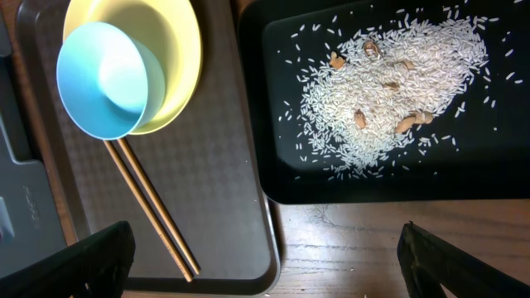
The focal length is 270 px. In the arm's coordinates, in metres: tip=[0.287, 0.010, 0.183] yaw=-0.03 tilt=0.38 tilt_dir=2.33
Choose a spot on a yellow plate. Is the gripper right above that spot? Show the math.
Yellow plate: at (157, 21)
Going straight down, the gripper lands at: (314, 151)
Offset right in the image: about -0.175 m
Offset up in the image: about 0.140 m
Image right, in the arm's axes = (cos(yaw), sin(yaw)) = (cos(-0.03), sin(-0.03)) = (1.000, -0.030)
Image up, in the arm's axes = (-sin(yaw), cos(yaw)) = (0.030, 1.000)
Move = offset right * image right + offset up * image up = -0.175 * (1.000, -0.030) + 0.140 * (0.030, 1.000) = (-0.171, 0.145) m
Target = tip + move = (0.287, 0.010) + (-0.171, 0.145) = (0.116, 0.155) m
Distance to move = sqrt((-0.171)^2 + 0.145^2) = 0.224 m
Lined up (within 0.02 m)? 0.224 >= 0.02, so no
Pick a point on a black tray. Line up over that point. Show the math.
Black tray: at (483, 173)
Going straight down, the gripper lands at: (314, 151)
Offset right in the image: about 0.150 m
Offset up in the image: about -0.012 m
Image right, in the arm's axes = (cos(yaw), sin(yaw)) = (cos(-0.03), sin(-0.03)) = (1.000, -0.030)
Image up, in the arm's axes = (-sin(yaw), cos(yaw)) = (0.030, 1.000)
Move = offset right * image right + offset up * image up = 0.150 * (1.000, -0.030) + (-0.012) * (0.030, 1.000) = (0.150, -0.017) m
Target = tip + move = (0.287, 0.010) + (0.150, -0.017) = (0.437, -0.007) m
Distance to move = sqrt(0.150^2 + (-0.017)^2) = 0.151 m
Lined up to begin with (within 0.02 m)? 0.151 >= 0.02, so no
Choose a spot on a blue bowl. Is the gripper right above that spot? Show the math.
Blue bowl: at (111, 85)
Going straight down, the gripper lands at: (314, 151)
Offset right in the image: about -0.246 m
Offset up in the image: about 0.071 m
Image right, in the arm's axes = (cos(yaw), sin(yaw)) = (cos(-0.03), sin(-0.03)) = (1.000, -0.030)
Image up, in the arm's axes = (-sin(yaw), cos(yaw)) = (0.030, 1.000)
Move = offset right * image right + offset up * image up = -0.246 * (1.000, -0.030) + 0.071 * (0.030, 1.000) = (-0.244, 0.078) m
Target = tip + move = (0.287, 0.010) + (-0.244, 0.078) = (0.043, 0.088) m
Distance to move = sqrt((-0.244)^2 + 0.078^2) = 0.256 m
Lined up (within 0.02 m)? 0.256 >= 0.02, so no
